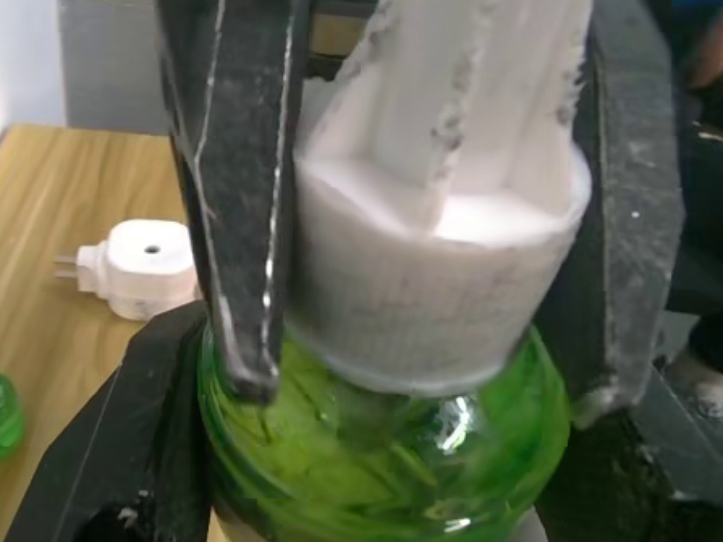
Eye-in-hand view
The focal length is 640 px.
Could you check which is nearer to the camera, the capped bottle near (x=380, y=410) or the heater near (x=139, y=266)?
the capped bottle
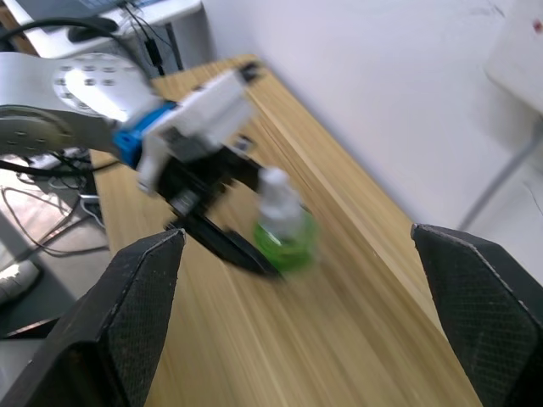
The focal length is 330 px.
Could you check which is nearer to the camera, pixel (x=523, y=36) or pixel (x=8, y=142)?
pixel (x=523, y=36)
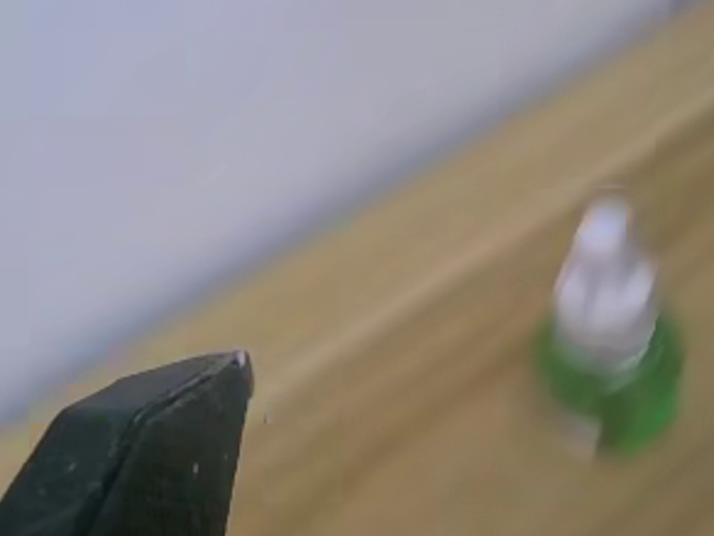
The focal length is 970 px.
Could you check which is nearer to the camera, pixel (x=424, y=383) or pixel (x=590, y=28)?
pixel (x=424, y=383)
